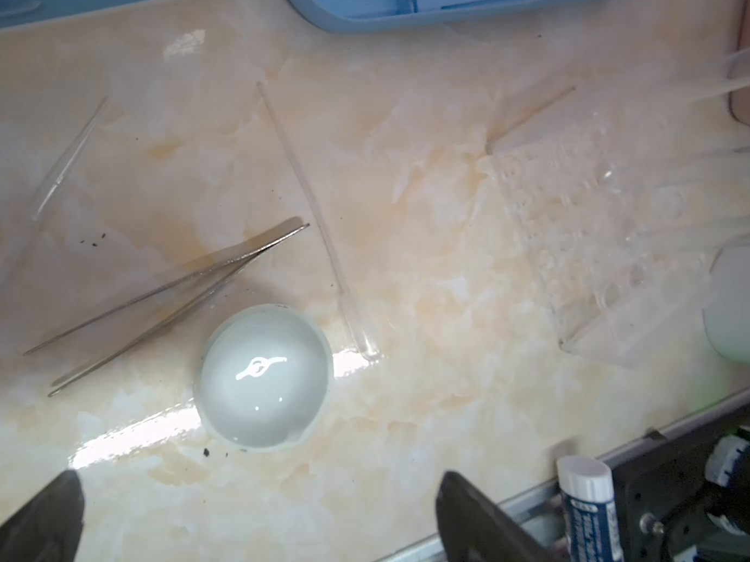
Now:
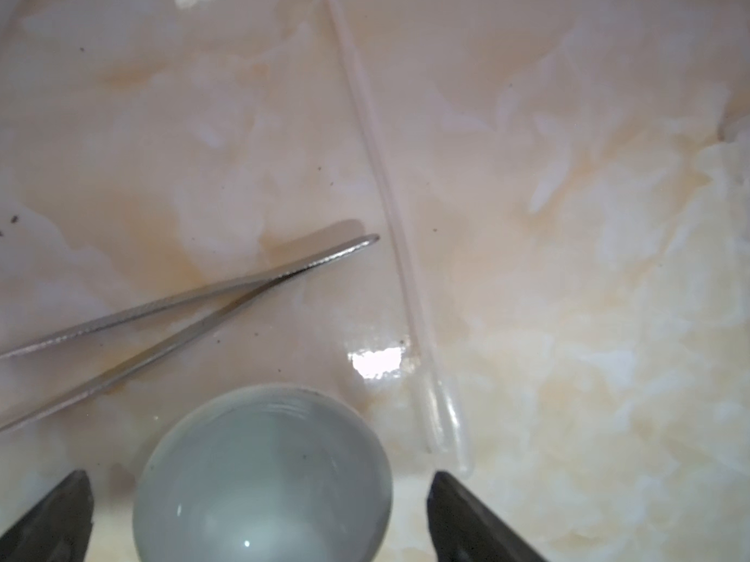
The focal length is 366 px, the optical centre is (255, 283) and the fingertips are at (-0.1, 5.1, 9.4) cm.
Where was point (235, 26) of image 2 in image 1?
[219, 119]
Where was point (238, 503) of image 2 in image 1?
[249, 383]
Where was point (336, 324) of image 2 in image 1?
[293, 278]
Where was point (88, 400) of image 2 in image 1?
[152, 340]
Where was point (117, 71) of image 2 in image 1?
[156, 149]
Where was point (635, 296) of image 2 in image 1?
[459, 245]
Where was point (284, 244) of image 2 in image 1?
[258, 235]
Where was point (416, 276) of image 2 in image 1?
[334, 244]
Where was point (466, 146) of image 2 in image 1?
[351, 170]
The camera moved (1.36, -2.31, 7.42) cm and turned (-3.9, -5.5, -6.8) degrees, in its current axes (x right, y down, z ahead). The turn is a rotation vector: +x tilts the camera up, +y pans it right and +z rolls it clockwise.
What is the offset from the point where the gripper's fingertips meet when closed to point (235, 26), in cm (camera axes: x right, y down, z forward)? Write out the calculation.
Match in image 1: (219, 119)
Lens distortion: small
With the camera's turn undone = (219, 119) rotated by (3.9, 5.5, 6.8) degrees = (275, 87)
Disparity in y = 87 - 26 = 61 px
Pixels from centre = 87 - 283 = -196 px
Depth = (focal length * move down - pixels from centre * move ahead) / disparity = (366 * (-2.31) - (-196) * 7.42) / 61 = (-845.46 - (-1454.32)) / 61 = 608.86 / 61 = 10.0 cm
Right of the camera: about -0.5 cm
Down from the camera: about -6.6 cm
Offset = (right, down, depth) - fingertips = (-0.5, -6.6, 10.0) - (-0.1, 5.1, 9.4) = (-0.4, -11.7, 0.6) cm
Would closing now pinch that exact spot? no
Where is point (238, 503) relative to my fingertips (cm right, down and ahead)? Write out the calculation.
Match in image 1: (249, 383)
Lens distortion: small
With the camera's turn undone = (249, 383) rotated by (3.9, 5.5, 6.8) degrees = (274, 358)
Disparity in y = 358 - 503 = -145 px
Pixels from centre = 358 - 283 = 75 px
Depth = (focal length * move down - pixels from centre * move ahead) / disparity = (366 * (-2.31) - 75 * 7.42) / (-145) = (-845.46 - 556.5) / (-145) = -1401.96 / (-145) = 9.7 cm
Right of the camera: about -0.5 cm
Down from the camera: about 5.5 cm
Offset = (right, down, depth) - fingertips = (-0.5, 5.5, 9.7) - (-0.1, 5.1, 9.4) = (-0.4, 0.4, 0.3) cm
Would closing now pinch that exact spot? yes
